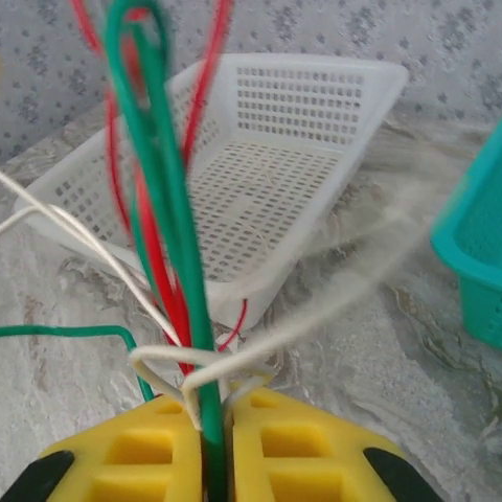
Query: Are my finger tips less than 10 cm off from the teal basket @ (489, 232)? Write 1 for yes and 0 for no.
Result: 0
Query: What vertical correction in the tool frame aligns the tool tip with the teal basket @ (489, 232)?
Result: down 5.1 cm
